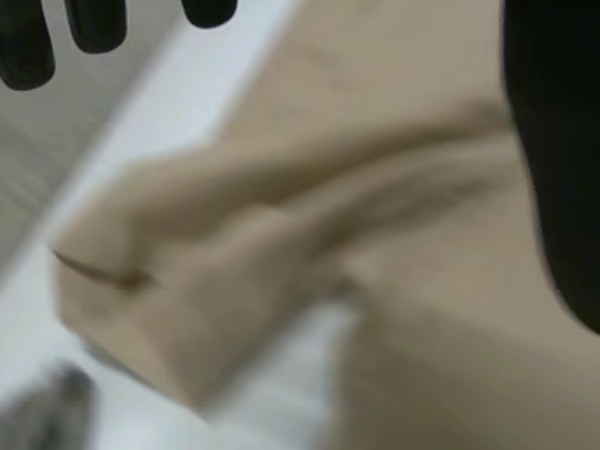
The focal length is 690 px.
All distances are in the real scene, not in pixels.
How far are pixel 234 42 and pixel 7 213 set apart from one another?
296 mm

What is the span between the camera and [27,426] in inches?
14.65

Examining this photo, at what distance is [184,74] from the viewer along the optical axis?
2.314 ft

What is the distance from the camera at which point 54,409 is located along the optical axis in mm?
382

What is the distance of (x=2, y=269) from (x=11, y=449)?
1.215 feet

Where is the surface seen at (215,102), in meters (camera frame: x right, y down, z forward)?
(-0.074, -0.106, 0.594)

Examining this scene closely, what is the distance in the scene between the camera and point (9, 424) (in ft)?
1.24

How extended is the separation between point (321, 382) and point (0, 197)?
51.4 cm

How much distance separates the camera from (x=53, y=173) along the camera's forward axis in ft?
2.40

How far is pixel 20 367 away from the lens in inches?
20.81

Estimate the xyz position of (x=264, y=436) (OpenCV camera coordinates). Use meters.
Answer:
(-0.016, 0.097, 0.307)

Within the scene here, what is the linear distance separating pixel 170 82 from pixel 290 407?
1.605 feet

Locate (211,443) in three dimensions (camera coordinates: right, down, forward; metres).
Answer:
(-0.043, 0.107, 0.326)

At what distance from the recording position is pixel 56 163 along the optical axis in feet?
2.40

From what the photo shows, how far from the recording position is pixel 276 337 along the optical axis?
34.4 centimetres

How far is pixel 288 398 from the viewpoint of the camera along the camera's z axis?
31.3 cm
